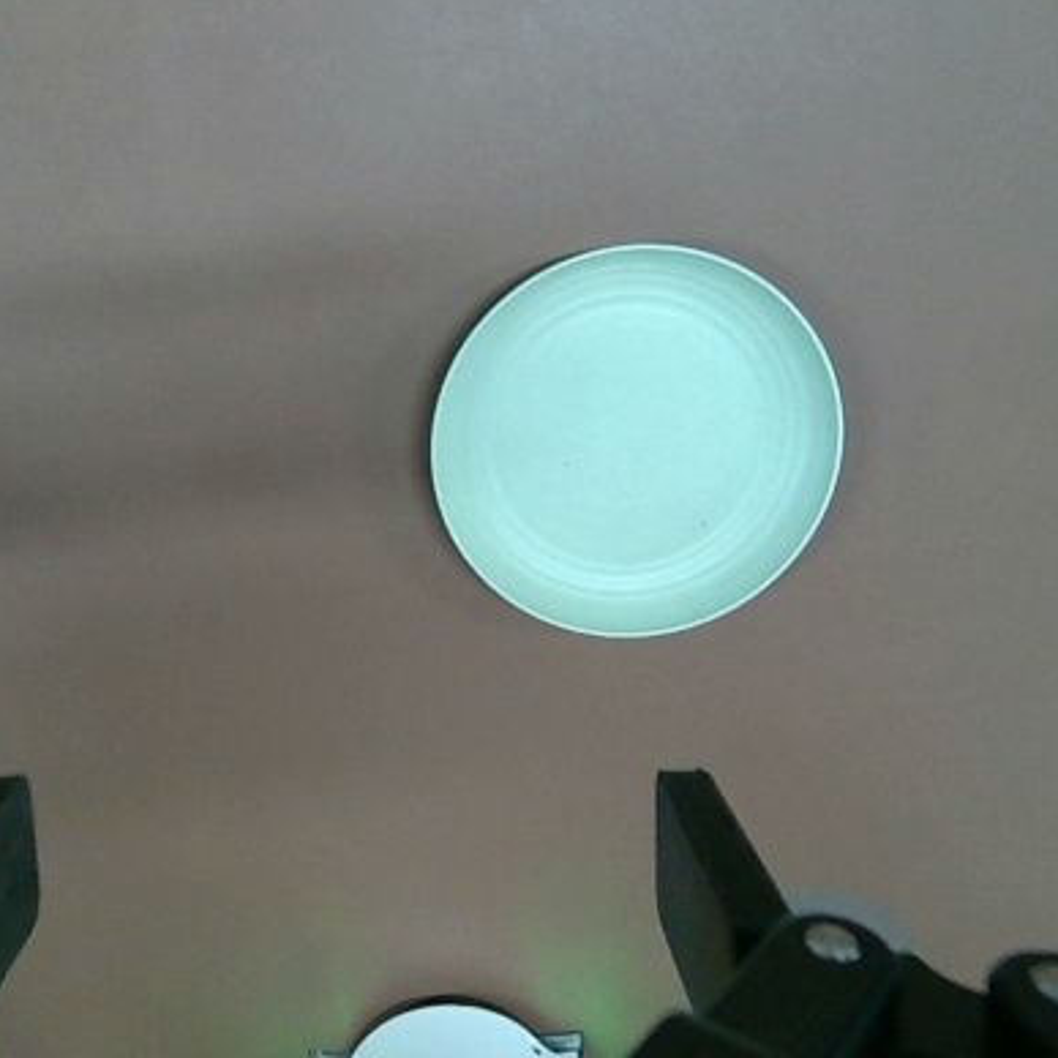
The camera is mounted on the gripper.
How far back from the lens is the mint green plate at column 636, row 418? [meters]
0.586
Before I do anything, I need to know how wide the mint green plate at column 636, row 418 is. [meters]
0.224
